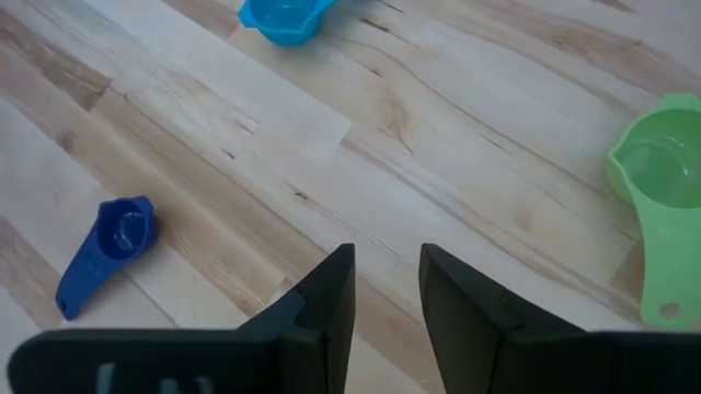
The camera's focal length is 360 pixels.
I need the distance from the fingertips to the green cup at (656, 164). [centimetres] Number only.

23.1

